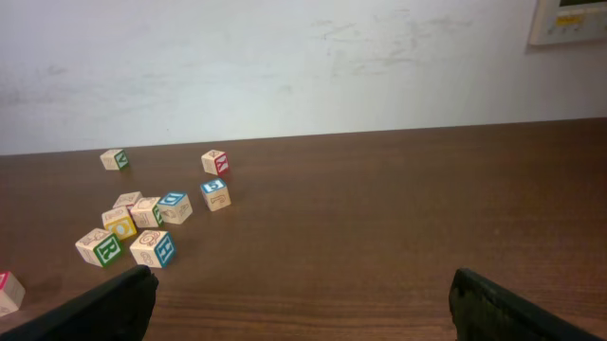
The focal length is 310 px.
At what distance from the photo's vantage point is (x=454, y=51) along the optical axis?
1.742 ft

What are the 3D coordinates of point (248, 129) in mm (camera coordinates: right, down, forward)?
(-109, -83, 639)

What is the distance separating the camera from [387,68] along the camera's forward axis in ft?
1.82

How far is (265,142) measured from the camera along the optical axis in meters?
0.63

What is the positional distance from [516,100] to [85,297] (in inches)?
27.06

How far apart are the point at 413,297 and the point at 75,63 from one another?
70.9cm

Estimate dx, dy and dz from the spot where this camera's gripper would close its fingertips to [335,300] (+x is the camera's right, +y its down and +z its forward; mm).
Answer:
(32, 88, 192)

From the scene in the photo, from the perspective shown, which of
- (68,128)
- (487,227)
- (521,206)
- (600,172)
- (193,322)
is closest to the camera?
(193,322)

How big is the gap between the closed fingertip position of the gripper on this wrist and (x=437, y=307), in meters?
0.23

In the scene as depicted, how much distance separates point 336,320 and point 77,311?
0.24 metres

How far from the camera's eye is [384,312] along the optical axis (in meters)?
0.27

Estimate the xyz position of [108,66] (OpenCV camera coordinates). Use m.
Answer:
(-0.374, -0.200, 0.594)

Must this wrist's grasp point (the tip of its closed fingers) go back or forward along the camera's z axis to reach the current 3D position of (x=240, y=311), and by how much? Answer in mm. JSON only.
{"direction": "forward", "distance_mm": 192}

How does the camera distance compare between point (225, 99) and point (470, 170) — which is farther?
point (225, 99)

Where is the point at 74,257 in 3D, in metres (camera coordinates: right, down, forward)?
(-0.280, 0.109, 0.377)

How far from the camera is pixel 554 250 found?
311mm

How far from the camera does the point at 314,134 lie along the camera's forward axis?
2.073ft

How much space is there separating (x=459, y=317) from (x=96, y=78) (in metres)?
0.73

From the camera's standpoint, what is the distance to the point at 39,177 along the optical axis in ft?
1.94

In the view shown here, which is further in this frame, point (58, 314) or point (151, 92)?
point (151, 92)

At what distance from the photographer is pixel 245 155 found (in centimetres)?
58.3

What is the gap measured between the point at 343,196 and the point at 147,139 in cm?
47.2

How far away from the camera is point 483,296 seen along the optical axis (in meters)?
0.08

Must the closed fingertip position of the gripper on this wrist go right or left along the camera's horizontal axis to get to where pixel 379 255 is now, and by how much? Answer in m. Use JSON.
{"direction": "right", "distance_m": 0.085}

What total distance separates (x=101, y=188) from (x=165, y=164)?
0.11m

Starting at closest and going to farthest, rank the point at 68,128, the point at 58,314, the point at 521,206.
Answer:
the point at 58,314
the point at 521,206
the point at 68,128

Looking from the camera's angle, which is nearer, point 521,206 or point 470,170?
point 521,206
